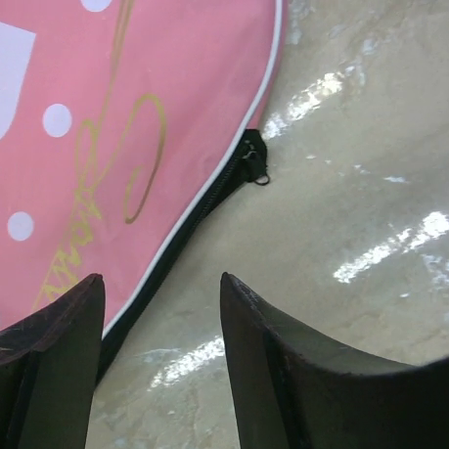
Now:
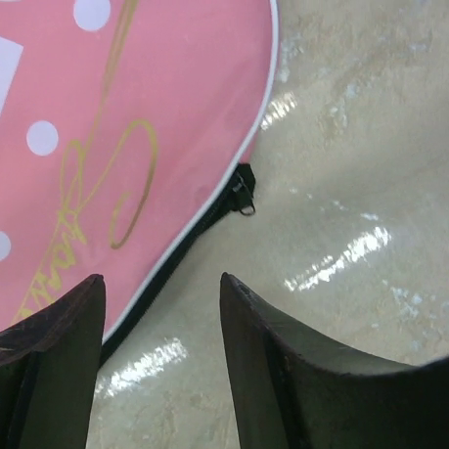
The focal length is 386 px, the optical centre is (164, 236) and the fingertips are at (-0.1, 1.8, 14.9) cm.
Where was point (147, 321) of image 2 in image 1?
[166, 296]
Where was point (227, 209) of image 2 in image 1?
[241, 180]
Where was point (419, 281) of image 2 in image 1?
out of view
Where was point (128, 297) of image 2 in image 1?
[140, 274]
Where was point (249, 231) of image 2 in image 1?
[266, 201]
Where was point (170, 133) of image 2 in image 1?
[177, 105]
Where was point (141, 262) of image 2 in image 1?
[153, 236]
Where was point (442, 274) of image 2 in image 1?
out of view
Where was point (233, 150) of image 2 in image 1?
[242, 117]
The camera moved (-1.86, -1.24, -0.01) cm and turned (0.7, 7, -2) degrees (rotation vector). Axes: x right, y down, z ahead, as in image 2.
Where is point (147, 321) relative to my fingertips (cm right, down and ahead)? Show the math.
Same point in image 1: (166, 296)
Lens distortion: small
Without the rotation = (166, 296) rotated by (-0.7, -7, 2) degrees = (116, 300)
Shift in x = 116 − 147 = -31 px
Pixels from centre = 116 − 164 = -48 px
Depth = (focal length × move right − pixels from centre × move ahead) ÷ shift = (386 × (-1.86) − (-48) × (-0.01)) ÷ (-31) = (-717.96 − 0.48) ÷ (-31) = -718.44 ÷ (-31) = 23.2 cm
Right of the camera = (x − centre x) × depth ÷ focal length = (147 − 164) × 23.2 ÷ 386 = -1.0 cm
Down from the camera = (y − centre y) × depth ÷ focal length = (321 − 236) × 23.2 ÷ 386 = 5.1 cm
From the fingertips = (right, down, depth) − fingertips = (-1.0, 5.1, 23.2) − (-0.1, 1.8, 14.9) = (-0.9, 3.3, 8.3) cm
Would the fingertips close on that exact spot? no
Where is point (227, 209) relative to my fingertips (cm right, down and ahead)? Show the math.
Same point in image 1: (241, 180)
Lens distortion: small
Without the rotation = (241, 180) rotated by (-0.7, -7, 2) degrees = (195, 188)
Shift in x = 195 − 227 = -32 px
Pixels from centre = 195 − 164 = 31 px
Depth = (focal length × move right − pixels from centre × move ahead) ÷ shift = (386 × (-1.86) − 31 × (-0.01)) ÷ (-32) = (-717.96 − (-0.31)) ÷ (-32) = -717.65 ÷ (-32) = 22.4 cm
Right of the camera = (x − centre x) × depth ÷ focal length = (227 − 164) × 22.4 ÷ 386 = 3.7 cm
Down from the camera = (y − centre y) × depth ÷ focal length = (209 − 236) × 22.4 ÷ 386 = -1.6 cm
From the fingertips = (right, down, depth) − fingertips = (3.7, -1.6, 22.4) − (-0.1, 1.8, 14.9) = (3.8, -3.4, 7.5) cm
Would the fingertips close on that exact spot? no
